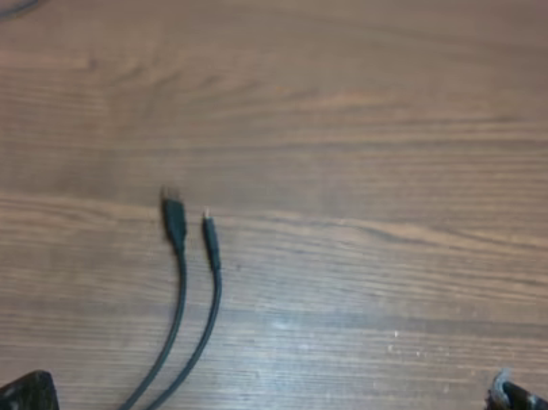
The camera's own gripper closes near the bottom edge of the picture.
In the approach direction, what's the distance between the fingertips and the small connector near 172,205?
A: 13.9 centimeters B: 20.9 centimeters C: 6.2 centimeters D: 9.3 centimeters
B
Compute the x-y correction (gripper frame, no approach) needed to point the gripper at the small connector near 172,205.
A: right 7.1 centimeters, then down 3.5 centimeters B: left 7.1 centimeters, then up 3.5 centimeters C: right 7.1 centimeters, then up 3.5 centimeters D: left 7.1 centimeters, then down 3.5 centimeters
D
